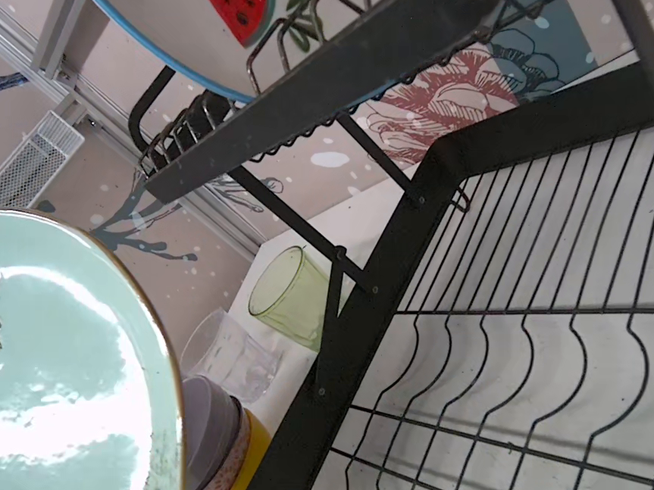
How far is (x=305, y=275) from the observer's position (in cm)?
50.4

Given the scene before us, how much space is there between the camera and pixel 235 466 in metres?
0.417

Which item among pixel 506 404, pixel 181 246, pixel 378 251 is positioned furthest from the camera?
pixel 181 246

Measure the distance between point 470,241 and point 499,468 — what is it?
7.96 inches

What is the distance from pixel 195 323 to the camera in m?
0.896

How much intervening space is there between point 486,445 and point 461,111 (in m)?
0.429

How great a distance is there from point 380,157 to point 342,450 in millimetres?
234

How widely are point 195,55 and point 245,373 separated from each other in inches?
17.24

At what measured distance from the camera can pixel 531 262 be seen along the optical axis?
0.382m

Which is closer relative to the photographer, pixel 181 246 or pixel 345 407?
pixel 345 407

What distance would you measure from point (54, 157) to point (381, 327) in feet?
1.831

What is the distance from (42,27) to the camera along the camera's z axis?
0.758 meters

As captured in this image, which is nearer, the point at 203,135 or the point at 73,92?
the point at 203,135

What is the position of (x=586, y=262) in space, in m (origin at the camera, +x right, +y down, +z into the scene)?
(0.175, 0.012, 0.336)

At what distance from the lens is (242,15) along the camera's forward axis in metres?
0.213

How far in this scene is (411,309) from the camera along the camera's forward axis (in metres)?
0.446

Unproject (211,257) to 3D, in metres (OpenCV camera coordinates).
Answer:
(-0.210, 0.027, 0.950)

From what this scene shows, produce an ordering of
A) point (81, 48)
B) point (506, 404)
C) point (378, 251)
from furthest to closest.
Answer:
point (81, 48)
point (378, 251)
point (506, 404)

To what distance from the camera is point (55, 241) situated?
0.234 meters

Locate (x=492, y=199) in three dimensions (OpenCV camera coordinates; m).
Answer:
(0.150, -0.036, 0.465)

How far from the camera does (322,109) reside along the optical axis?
18.3 centimetres

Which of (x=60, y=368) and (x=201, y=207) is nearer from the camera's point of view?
(x=60, y=368)

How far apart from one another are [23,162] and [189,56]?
0.645 meters
